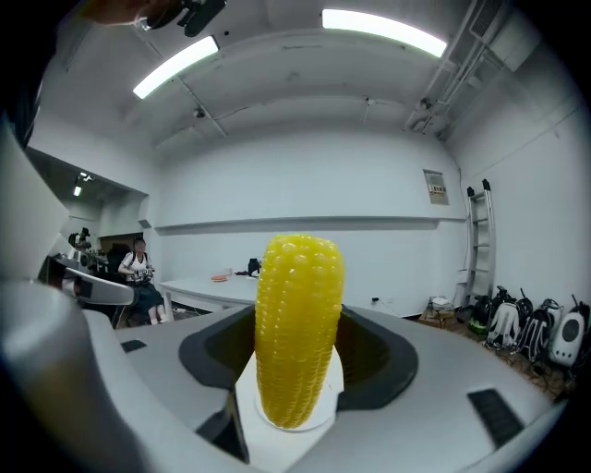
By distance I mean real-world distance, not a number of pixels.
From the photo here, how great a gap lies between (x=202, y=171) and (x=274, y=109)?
1.550 m

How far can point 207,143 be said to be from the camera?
6.748 ft

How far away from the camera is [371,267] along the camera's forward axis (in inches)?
65.82

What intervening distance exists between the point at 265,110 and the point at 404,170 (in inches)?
88.40

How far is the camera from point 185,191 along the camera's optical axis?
6.720 ft

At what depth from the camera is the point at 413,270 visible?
62.57 inches

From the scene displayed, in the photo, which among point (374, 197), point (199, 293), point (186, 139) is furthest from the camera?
point (186, 139)

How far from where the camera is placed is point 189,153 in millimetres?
2103

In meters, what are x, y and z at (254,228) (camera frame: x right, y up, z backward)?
(-0.593, 0.110, -1.906)

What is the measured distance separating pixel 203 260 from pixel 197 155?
6.312 ft

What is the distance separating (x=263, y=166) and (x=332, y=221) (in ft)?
4.090

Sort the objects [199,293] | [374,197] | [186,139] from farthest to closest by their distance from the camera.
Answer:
[186,139] > [374,197] > [199,293]

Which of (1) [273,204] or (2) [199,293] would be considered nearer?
(2) [199,293]

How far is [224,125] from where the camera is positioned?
72.63 inches

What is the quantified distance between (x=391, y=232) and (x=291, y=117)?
228.1 centimetres

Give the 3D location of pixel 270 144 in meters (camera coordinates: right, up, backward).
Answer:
(-0.404, 1.395, -1.878)

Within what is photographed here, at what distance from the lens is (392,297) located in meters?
1.604

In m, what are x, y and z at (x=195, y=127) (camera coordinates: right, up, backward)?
(-1.731, 1.855, -1.710)

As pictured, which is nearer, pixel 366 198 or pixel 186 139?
pixel 366 198

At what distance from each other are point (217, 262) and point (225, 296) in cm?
130.2

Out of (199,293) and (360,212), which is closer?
(199,293)

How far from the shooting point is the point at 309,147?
5.898ft

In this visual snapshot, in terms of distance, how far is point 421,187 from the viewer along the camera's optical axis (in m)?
1.569
